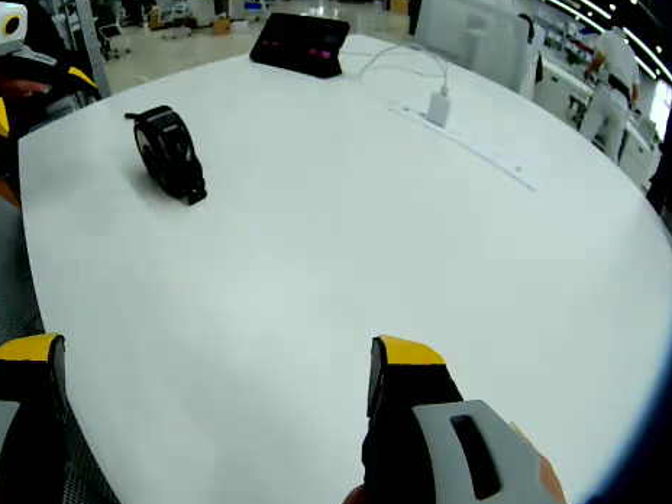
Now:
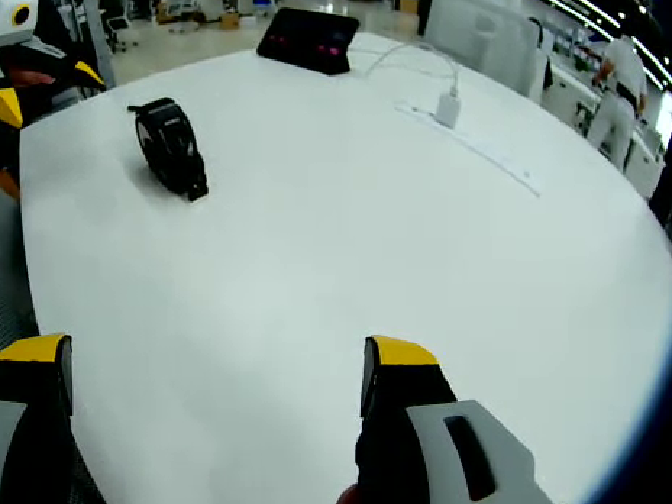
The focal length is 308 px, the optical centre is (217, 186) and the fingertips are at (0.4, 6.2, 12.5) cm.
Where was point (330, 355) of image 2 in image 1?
[331, 356]
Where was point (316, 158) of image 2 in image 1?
[311, 160]
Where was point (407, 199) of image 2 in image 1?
[402, 198]
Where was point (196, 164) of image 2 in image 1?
[194, 169]
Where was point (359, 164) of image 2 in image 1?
[354, 165]
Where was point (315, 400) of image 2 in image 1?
[318, 398]
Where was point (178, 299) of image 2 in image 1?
[182, 299]
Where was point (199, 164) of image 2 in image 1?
[197, 169]
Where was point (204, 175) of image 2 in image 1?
[203, 180]
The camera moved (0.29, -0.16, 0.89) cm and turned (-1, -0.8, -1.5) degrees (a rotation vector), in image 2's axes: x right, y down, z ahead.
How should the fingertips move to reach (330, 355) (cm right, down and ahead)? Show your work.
In image 1: (331, 356)
Lens distortion: too large to triangulate
Estimated depth ≈ 17.0 cm
Right of the camera ≈ 7.4 cm
Down from the camera ≈ 11.1 cm
From the fingertips = (right, down, depth) − fingertips = (7.4, 11.1, 17.0) − (0.4, 6.2, 12.5) = (7.0, 4.9, 4.5) cm
Would closing now pinch that exact spot? no
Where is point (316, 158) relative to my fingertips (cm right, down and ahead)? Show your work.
In image 1: (311, 160)
Lens distortion: small
With the camera's turn undone = (311, 160) rotated by (1, 0.8, 1.5) degrees = (317, 157)
Parallax in x = 317 − 316 = 1 px, too small to triangulate
Estimated depth ≈ 33.7 cm
Right of the camera ≈ 11.3 cm
Down from the camera ≈ -3.2 cm
From the fingertips = (right, down, depth) − fingertips = (11.3, -3.2, 33.7) − (0.4, 6.2, 12.5) = (10.9, -9.4, 21.2) cm
Would closing now pinch that exact spot? no
